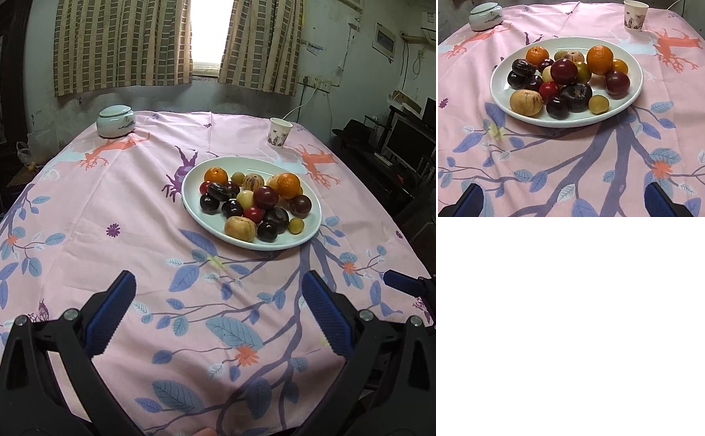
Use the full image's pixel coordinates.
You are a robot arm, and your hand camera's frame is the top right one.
Find the depth of the lidded ceramic jar at (486, 16).
Options: 8.5 inches | 38.6 inches | 14.1 inches | 23.3 inches
23.3 inches
depth from camera for the red fruit at (549, 89)
Options: 19.3 inches | 33.9 inches | 6.3 inches | 11.0 inches
11.0 inches
What's the depth to the paper cup at (635, 16)?
Options: 18.7 inches | 9.0 inches
18.7 inches
How far is the red fruit at (549, 89) located from the paper cup at (635, 16)?
Options: 14.3 inches | 6.3 inches | 9.5 inches | 21.7 inches
14.3 inches
How far from the camera would you say pixel (505, 9) is?
Options: 30.9 inches | 44.0 inches | 89.7 inches | 62.9 inches
30.9 inches
Report the depth value at pixel (480, 67).
Options: 16.1 inches | 7.7 inches
16.1 inches
In this photo, does pixel (494, 144) lie less than 20 inches from the point the shot was taken from?
Options: Yes | No
Yes
Judging from the image, how far is pixel (505, 9) from the lidded ceramic jar at (486, 16)?
Options: 4.6 inches | 9.2 inches | 2.3 inches | 18.2 inches
9.2 inches
